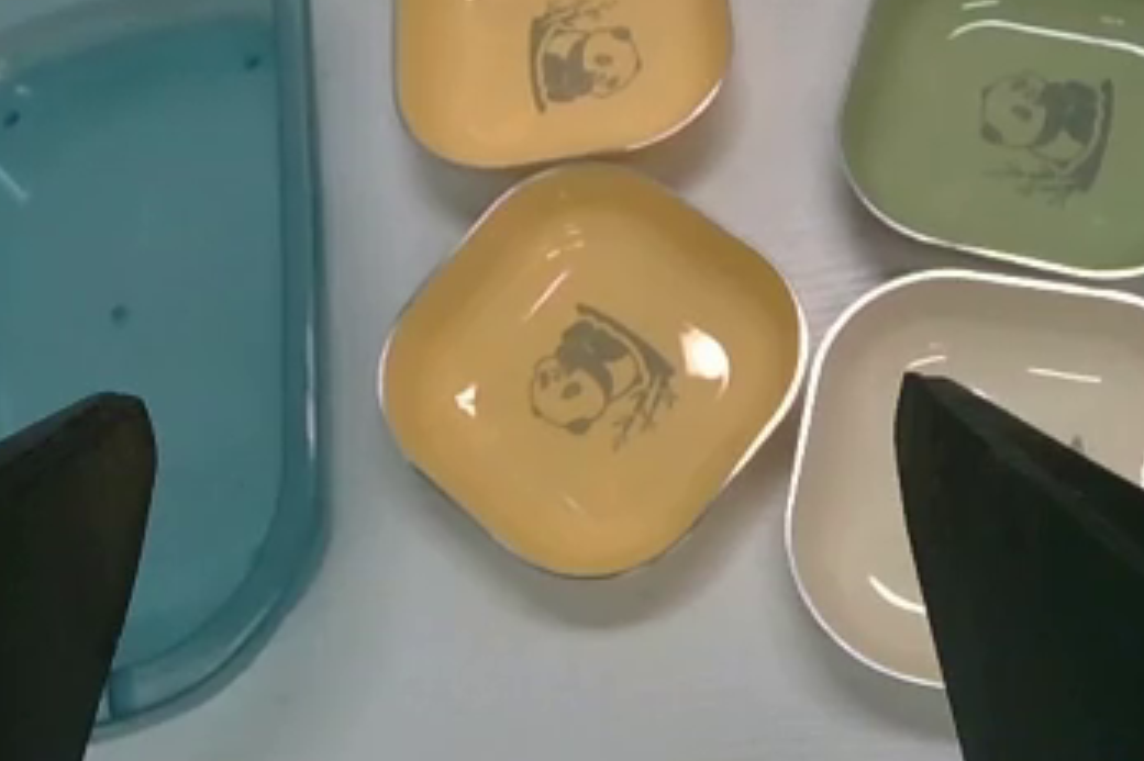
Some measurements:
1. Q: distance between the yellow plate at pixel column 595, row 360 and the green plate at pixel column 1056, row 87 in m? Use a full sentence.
In the real scene, the yellow plate at pixel column 595, row 360 and the green plate at pixel column 1056, row 87 are separated by 0.214 m, point to point.
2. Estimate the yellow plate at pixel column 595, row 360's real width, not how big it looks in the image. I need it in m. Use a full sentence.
For the yellow plate at pixel column 595, row 360, the width is 0.137 m.
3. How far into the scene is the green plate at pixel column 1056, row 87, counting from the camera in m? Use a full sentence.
The distance from the camera to the green plate at pixel column 1056, row 87 is 0.518 m.
